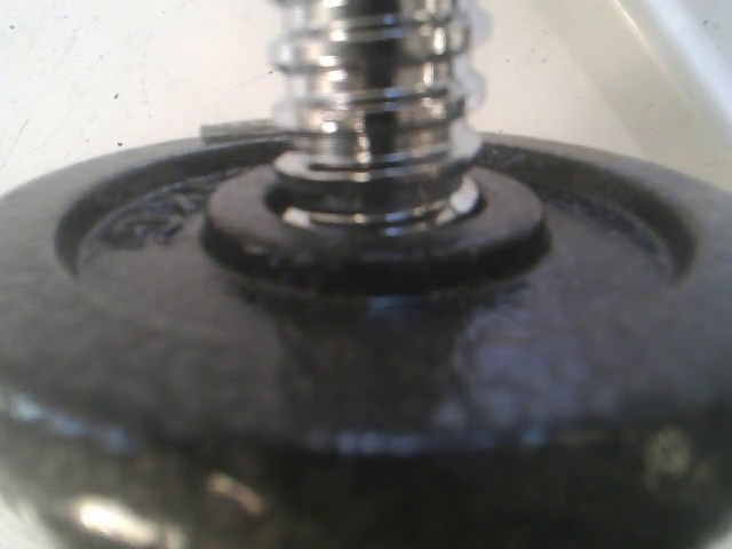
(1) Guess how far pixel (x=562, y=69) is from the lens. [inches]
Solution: Its depth is about 7.0 in.
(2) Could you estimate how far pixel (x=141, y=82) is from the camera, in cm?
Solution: The camera is 17.0 cm from pixel (x=141, y=82).
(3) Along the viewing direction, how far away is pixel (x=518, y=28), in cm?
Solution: Its depth is about 17.6 cm.
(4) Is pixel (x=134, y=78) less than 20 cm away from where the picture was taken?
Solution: yes
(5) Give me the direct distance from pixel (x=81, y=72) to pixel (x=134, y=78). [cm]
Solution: ~1.5 cm
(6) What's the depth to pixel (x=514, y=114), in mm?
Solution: It's about 177 mm away.
